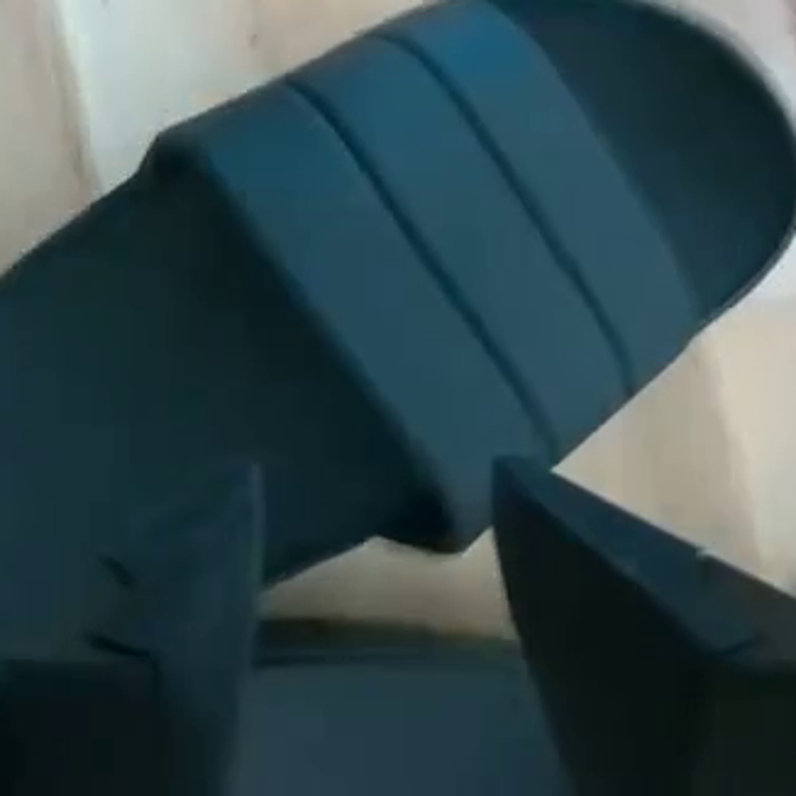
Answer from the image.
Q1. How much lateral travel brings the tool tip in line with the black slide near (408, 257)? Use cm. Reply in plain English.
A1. Seen from the wrist camera, the black slide near (408, 257) is offset from the fingertips by 0.6 cm to the right.

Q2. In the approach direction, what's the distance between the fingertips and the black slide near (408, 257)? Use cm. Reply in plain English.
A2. Looking down the gripper's axis, the fingertips are behind the black slide near (408, 257) by 5.0 cm.

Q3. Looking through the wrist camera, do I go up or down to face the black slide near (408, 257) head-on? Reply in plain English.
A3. Judging by the wrist camera, the tool tip reaches alignment with the black slide near (408, 257) by moving up.

